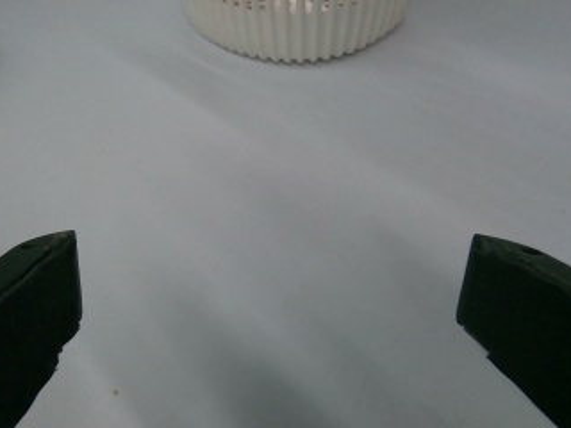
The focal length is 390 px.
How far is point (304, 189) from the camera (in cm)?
17.4
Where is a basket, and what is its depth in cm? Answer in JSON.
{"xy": [298, 27], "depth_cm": 20.0}
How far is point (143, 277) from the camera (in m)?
0.161
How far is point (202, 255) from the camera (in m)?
0.162
